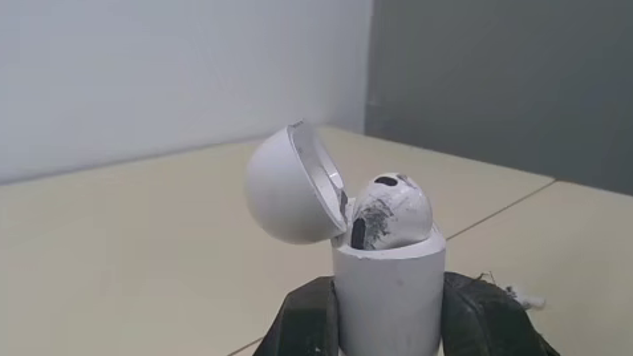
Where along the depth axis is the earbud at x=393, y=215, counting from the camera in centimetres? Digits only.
9

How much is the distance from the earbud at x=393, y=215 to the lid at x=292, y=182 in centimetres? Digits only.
2

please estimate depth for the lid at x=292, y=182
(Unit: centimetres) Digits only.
9

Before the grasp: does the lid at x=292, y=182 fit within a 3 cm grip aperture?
Yep.

